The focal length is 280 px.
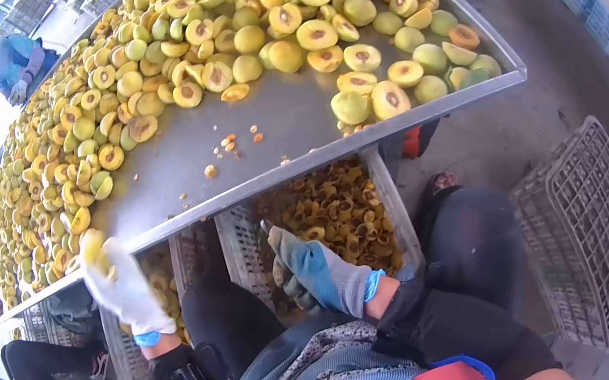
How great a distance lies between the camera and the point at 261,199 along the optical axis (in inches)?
30.46

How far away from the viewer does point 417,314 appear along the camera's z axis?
0.832 ft

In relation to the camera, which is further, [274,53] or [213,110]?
[213,110]

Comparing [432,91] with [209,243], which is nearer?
[432,91]

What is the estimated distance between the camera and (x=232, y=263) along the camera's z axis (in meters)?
0.54

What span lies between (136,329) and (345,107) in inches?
16.02

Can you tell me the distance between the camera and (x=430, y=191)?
0.75m

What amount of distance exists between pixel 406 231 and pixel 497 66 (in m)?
0.35

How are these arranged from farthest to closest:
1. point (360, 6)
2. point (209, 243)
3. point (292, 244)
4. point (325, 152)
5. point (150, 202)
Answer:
point (209, 243), point (150, 202), point (360, 6), point (325, 152), point (292, 244)

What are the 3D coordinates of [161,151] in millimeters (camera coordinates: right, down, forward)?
(-288, -83, 520)

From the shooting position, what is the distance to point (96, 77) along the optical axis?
19.91 inches

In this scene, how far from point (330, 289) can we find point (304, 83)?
354 mm

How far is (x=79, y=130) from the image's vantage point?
52.1cm

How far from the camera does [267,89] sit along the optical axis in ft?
1.63

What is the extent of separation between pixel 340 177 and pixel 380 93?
0.34 metres

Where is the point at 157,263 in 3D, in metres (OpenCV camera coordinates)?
(-0.416, 0.206, 0.701)

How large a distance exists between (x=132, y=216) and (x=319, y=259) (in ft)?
1.32

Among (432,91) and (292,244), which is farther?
(432,91)

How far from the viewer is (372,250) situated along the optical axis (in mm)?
622

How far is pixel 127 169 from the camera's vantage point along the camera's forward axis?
0.54 metres

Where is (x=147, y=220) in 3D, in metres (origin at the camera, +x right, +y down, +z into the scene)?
(-0.294, 0.053, 0.470)

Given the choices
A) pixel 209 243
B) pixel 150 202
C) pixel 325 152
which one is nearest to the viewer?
pixel 325 152

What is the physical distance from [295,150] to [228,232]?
9.78 inches
